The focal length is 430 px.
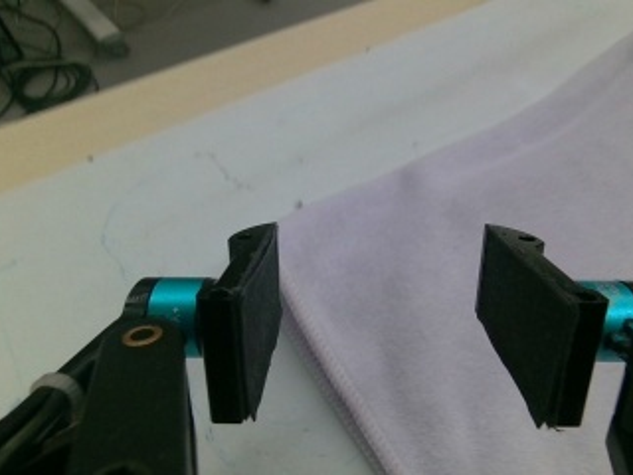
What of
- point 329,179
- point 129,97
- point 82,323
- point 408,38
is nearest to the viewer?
point 82,323

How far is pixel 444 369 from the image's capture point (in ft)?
0.601

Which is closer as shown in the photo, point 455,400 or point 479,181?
point 455,400

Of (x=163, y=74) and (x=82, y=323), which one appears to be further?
(x=163, y=74)

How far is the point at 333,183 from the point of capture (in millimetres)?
239

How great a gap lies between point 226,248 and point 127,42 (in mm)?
1342

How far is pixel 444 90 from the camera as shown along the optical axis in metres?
0.287

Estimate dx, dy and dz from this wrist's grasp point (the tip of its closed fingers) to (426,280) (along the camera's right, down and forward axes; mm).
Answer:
(38, 13, 94)

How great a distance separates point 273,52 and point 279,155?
0.331 feet

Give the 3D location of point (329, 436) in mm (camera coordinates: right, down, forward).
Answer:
(5, 78, 169)

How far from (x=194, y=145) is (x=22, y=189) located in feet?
0.299

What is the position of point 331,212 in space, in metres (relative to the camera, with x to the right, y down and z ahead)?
(0.008, -0.013, 0.228)

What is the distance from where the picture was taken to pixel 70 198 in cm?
23.0

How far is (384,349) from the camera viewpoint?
18.8 cm

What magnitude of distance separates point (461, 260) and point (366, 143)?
91 millimetres

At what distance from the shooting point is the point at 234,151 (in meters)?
0.251

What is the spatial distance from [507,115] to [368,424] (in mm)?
213

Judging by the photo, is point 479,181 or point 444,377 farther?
point 479,181

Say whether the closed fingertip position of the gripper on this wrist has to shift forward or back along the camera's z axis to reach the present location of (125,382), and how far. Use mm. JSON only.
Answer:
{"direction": "back", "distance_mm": 53}

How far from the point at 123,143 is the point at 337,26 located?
0.180 meters

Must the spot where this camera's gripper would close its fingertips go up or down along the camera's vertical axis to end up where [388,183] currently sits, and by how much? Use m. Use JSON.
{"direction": "up", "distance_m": 0.038}

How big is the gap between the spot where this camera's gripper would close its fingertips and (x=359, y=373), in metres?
0.086

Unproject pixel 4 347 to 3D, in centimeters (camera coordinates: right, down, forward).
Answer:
(-13.2, 4.7, 18.8)

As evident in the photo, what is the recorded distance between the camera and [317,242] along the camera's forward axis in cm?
21.7

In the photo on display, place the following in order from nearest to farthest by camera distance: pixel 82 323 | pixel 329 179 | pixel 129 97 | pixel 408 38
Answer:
pixel 82 323
pixel 329 179
pixel 129 97
pixel 408 38

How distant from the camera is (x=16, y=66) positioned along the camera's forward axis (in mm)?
1225

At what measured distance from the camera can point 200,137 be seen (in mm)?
256
